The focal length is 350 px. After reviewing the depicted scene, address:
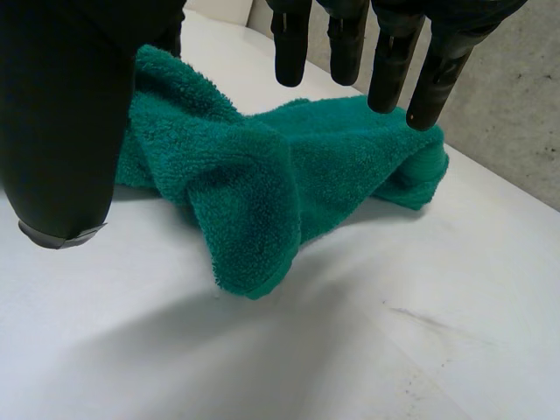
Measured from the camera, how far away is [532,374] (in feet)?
0.743

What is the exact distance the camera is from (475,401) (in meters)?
0.194

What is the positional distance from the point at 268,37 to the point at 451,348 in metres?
0.907

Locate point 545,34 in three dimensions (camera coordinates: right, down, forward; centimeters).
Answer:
(42.4, -27.3, 54.0)

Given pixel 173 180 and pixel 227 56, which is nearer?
pixel 173 180

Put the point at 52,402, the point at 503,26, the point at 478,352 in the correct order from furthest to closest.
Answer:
the point at 503,26 → the point at 478,352 → the point at 52,402

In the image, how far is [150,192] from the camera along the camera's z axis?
0.779ft

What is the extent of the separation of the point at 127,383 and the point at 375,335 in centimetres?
13.9

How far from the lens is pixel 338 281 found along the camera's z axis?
235mm

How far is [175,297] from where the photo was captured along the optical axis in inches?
7.11

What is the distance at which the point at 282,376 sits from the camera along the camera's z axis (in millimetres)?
167

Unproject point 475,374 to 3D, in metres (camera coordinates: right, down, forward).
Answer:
(0.122, 0.103, 0.209)

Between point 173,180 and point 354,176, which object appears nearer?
point 173,180

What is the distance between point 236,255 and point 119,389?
0.247 feet

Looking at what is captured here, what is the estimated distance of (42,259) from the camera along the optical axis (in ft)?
0.562

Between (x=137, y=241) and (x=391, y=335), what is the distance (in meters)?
0.164

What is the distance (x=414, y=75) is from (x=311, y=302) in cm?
62.9

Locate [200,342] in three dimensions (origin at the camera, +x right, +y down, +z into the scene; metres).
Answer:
(-0.037, 0.066, 0.166)

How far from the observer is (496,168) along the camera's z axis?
0.622m

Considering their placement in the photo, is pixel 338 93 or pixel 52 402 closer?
pixel 52 402

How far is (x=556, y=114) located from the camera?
21.66 inches

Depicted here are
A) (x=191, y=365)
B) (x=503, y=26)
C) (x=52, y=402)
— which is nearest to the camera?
(x=52, y=402)
